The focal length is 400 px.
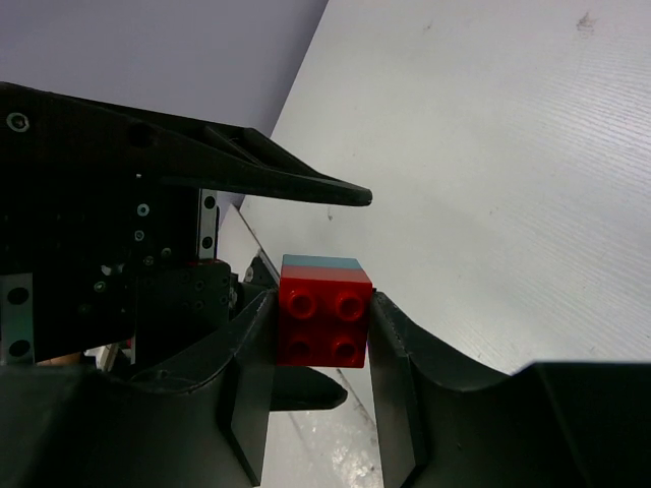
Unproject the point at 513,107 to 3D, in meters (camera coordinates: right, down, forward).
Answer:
(0.183, -0.129, 0.380)

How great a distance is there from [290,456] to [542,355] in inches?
14.92

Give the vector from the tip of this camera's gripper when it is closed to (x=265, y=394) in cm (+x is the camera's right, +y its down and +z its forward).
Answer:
(-1.6, 2.3, -3.4)

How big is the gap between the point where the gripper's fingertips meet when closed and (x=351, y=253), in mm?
382

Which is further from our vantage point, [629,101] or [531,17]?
[531,17]

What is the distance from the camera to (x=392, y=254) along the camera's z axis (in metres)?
0.471

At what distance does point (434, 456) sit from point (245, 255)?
72.2cm

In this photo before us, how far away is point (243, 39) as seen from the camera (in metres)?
0.709

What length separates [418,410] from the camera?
0.066m

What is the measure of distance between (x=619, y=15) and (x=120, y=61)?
0.663 meters

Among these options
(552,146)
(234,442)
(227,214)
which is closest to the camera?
(234,442)

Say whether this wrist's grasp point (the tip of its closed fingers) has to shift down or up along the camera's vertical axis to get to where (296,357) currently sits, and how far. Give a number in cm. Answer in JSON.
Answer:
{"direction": "down", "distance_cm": 1.9}

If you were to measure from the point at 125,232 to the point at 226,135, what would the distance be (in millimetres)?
58

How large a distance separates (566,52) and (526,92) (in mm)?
42

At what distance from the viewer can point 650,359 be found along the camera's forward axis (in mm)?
266

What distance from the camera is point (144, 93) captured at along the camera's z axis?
683 mm

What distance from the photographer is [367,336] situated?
13.7cm

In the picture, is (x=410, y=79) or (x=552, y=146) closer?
(x=552, y=146)

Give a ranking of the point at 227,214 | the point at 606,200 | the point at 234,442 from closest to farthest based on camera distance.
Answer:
the point at 234,442 → the point at 606,200 → the point at 227,214

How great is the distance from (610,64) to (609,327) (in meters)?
0.209

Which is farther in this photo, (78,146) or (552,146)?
(552,146)

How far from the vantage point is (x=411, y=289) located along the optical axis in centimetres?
43.8

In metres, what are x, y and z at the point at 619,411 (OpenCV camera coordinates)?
(0.023, 0.013, 0.031)

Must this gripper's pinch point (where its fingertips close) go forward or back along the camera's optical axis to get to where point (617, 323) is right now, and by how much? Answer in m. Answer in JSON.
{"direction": "forward", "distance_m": 0.134}

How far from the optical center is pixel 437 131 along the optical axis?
0.450 m

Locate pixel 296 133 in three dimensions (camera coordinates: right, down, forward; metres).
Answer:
(-0.045, -0.191, 0.705)

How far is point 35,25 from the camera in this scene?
574 mm
